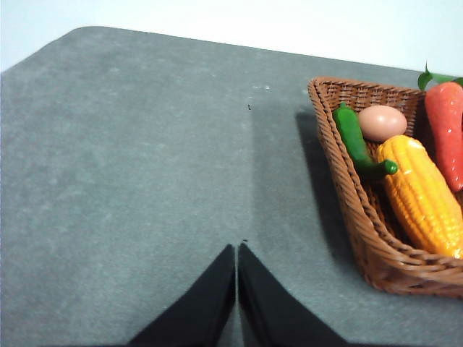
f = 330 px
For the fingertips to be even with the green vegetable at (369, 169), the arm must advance 18.3 cm.
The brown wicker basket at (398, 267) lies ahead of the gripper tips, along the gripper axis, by 6.1 cm.
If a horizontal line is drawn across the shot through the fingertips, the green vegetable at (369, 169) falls above it.
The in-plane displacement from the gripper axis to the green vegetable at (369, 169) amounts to 12.2 cm right and 3.2 cm down.
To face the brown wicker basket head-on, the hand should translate 9.5 cm right and 5.1 cm down.
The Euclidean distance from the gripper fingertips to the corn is 20.0 cm.
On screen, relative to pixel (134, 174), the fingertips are lower.
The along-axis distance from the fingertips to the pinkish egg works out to 28.7 cm.
